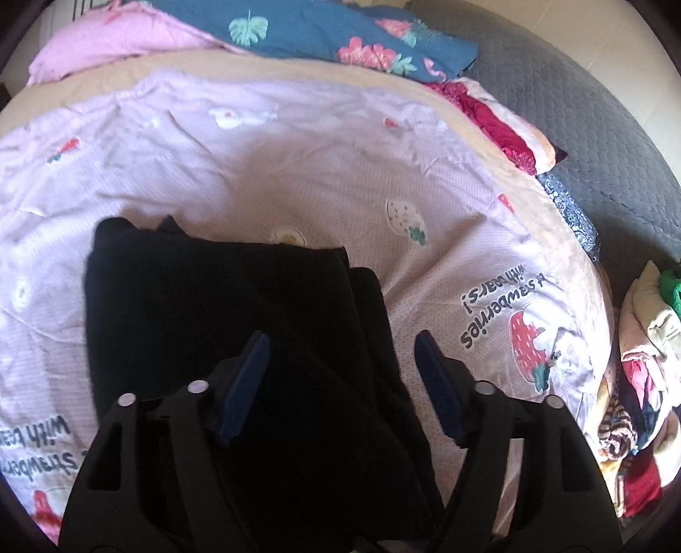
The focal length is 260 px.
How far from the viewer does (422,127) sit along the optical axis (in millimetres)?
469

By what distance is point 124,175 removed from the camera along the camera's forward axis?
0.660ft

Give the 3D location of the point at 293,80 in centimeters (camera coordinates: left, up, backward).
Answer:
(9.6, 39.8, -43.5)

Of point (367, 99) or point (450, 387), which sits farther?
point (367, 99)

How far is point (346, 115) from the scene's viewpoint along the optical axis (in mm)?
373

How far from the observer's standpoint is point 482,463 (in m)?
0.042

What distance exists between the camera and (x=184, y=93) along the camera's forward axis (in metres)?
0.288

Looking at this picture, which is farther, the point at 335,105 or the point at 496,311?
the point at 335,105

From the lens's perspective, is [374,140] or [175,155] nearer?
[175,155]

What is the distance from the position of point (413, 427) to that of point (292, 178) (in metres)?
0.262

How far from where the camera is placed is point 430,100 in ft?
2.260

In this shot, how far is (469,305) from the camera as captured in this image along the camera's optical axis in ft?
0.879

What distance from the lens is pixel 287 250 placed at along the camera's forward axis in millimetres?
189

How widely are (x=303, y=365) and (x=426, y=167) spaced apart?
36.3cm

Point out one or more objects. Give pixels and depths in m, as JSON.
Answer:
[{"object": "black garment", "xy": [221, 323], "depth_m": 0.142}, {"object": "pink bedspread", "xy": [298, 162], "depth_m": 0.287}]

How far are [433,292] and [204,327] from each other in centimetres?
21.2

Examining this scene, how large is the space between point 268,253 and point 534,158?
95.8 centimetres

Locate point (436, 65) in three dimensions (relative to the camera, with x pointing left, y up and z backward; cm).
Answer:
(-37.5, 79.9, -73.1)
